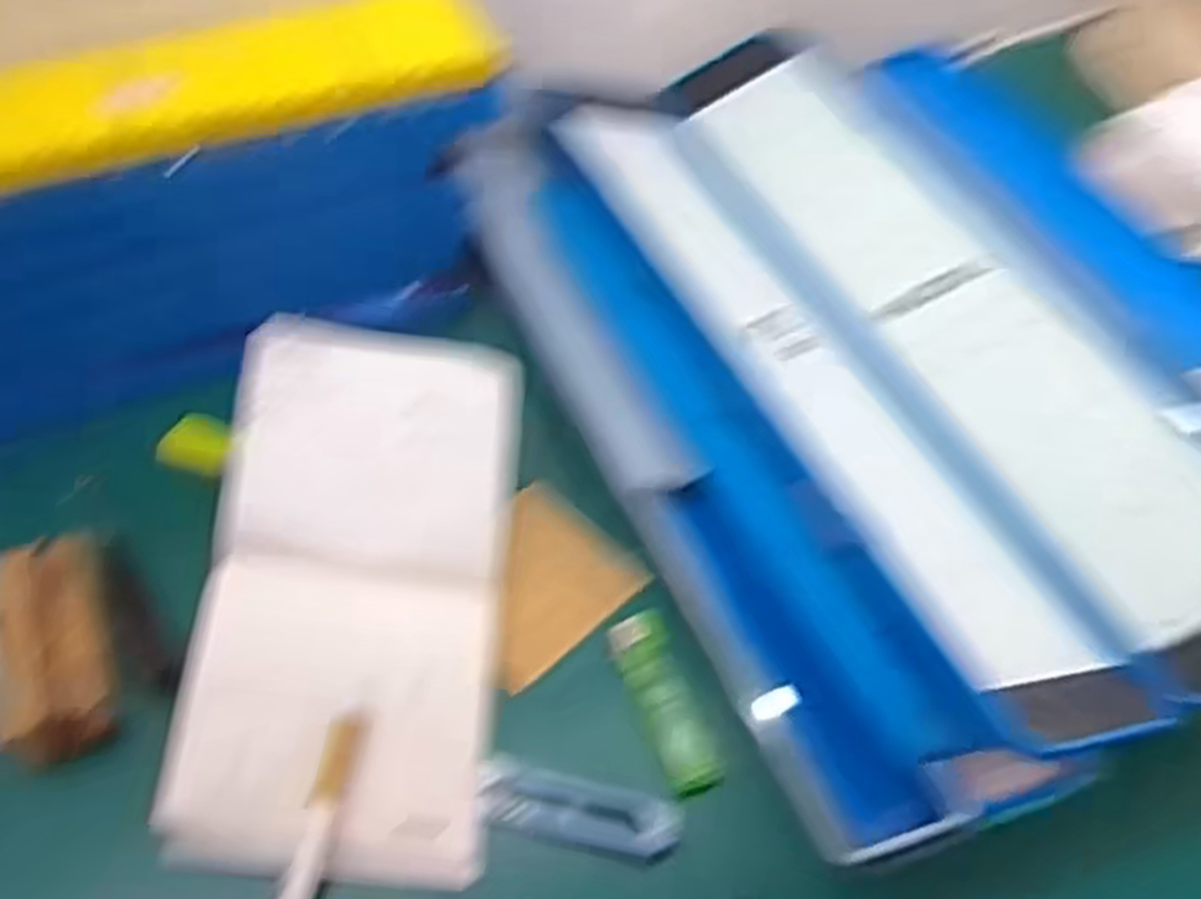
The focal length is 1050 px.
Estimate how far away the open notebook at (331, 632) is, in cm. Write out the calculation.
Edge pixels: (415, 336), (331, 879)
Physical size ≈ 24.4 cm
Size in the image = √((415 − 331)² + (879 − 336)²) = 549 px
Distance from the camera = focal length × physical size ÷ size in the image = 1050 × 24.4 ÷ 549 = 46.7 cm
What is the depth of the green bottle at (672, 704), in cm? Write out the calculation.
Edge pixels: (626, 617), (708, 792)
Physical size ≈ 8.2 cm
Size in the image = √((708 − 626)² + (792 − 617)²) = 193 px
Distance from the camera = focal length × physical size ÷ size in the image = 1050 × 8.2 ÷ 193 = 44.6 cm
